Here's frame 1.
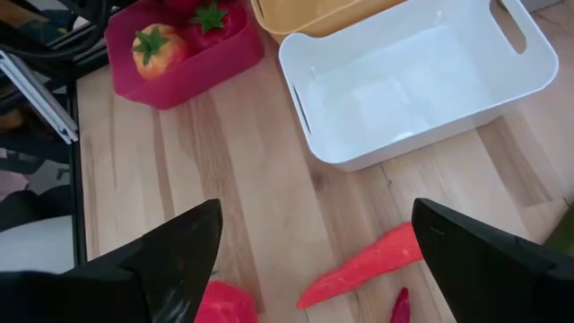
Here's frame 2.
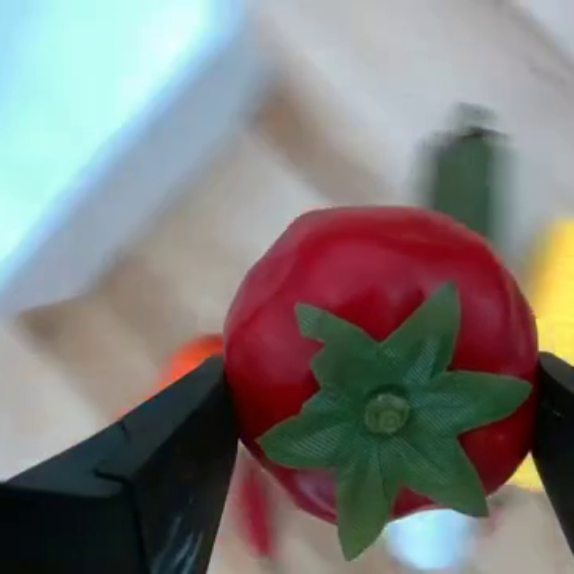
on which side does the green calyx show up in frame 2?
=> Right.
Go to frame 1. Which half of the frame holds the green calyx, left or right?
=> Left.
